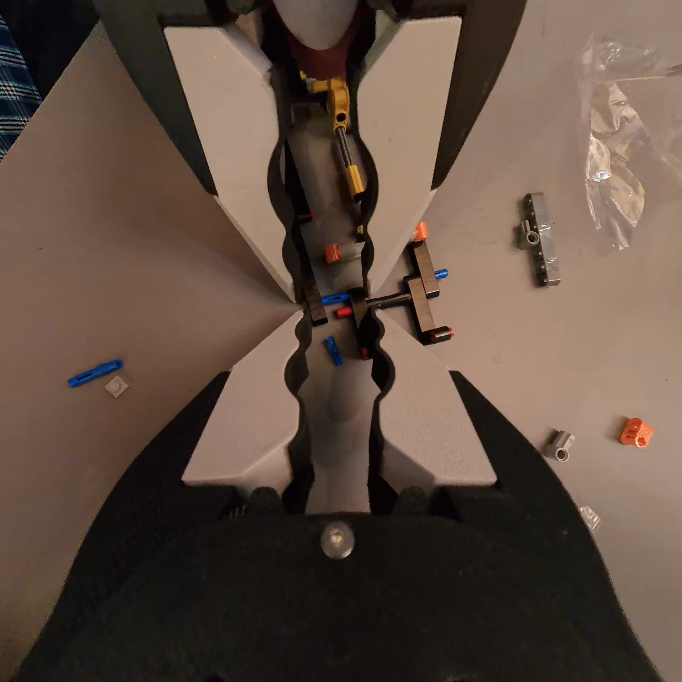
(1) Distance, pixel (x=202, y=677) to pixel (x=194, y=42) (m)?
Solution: I'd say 0.121 m.
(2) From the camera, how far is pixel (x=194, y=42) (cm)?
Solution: Pixel (x=194, y=42) sits about 6.9 cm away.
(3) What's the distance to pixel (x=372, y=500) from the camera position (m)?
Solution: About 0.149 m.
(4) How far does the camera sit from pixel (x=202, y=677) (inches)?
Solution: About 1.4 in from the camera.
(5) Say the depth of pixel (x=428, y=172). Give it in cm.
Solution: I'd estimate 9.3 cm.
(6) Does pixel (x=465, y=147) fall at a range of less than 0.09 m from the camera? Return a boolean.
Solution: false
